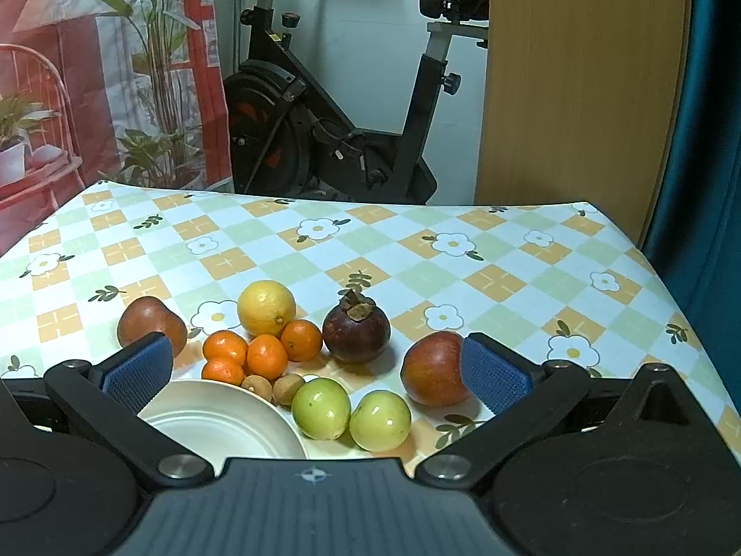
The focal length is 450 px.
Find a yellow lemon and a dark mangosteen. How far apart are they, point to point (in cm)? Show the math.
Yellow lemon: pixel (266, 308), depth ≈ 40.4 cm
Dark mangosteen: pixel (357, 332), depth ≈ 37.4 cm
Offset across the image ≈ 8.1 cm
Depth offset = 40.4 − 37.4 = 3.0 cm
Straight-line distance = √(offset across the image² + depth offset²) = √(8.1² + 3.0²) = 8.6 cm
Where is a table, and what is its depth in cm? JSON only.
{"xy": [499, 250], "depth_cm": 54.2}
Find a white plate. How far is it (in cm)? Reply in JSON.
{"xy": [220, 423], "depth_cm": 33.9}
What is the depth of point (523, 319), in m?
0.429
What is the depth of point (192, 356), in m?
0.415
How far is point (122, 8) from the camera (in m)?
1.006
